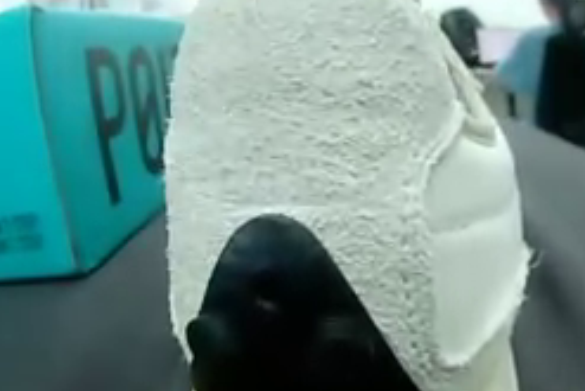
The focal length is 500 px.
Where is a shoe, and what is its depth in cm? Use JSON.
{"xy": [325, 105], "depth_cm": 7.5}
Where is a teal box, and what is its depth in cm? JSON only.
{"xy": [1, 157], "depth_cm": 22.7}
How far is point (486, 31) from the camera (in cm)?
279.7
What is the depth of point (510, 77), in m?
2.17
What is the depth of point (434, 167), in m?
0.08
